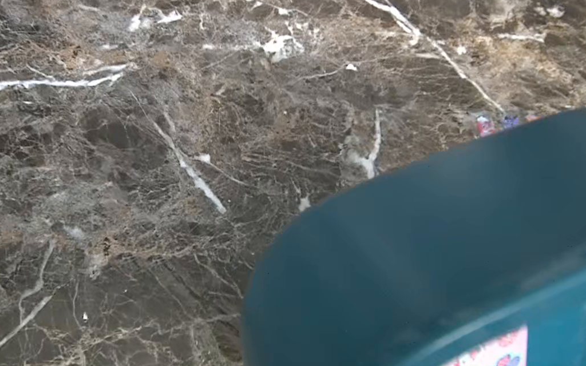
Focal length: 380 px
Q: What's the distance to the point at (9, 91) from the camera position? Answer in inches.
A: Approximately 10.6 in
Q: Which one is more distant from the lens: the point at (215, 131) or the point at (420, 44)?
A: The point at (420, 44)
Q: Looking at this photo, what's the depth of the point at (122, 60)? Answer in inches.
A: Approximately 11.6 in
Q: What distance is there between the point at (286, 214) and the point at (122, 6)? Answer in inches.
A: Approximately 8.3 in
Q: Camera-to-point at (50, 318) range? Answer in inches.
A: Approximately 8.7 in
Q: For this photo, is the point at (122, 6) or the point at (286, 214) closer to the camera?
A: The point at (286, 214)
